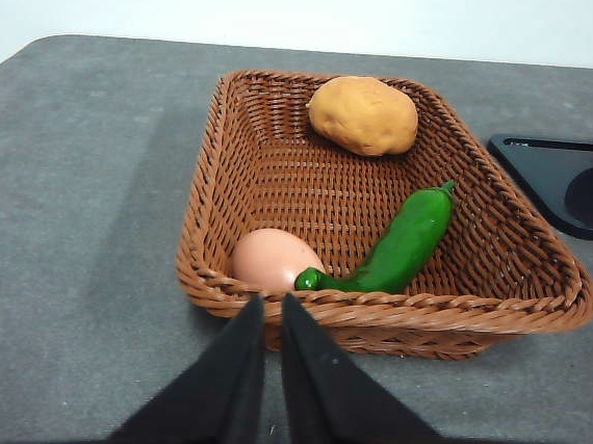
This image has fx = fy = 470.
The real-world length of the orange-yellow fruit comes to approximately 93 mm.
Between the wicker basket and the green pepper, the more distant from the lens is the wicker basket.
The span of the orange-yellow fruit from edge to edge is 63 mm.
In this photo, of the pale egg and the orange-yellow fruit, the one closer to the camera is the pale egg.
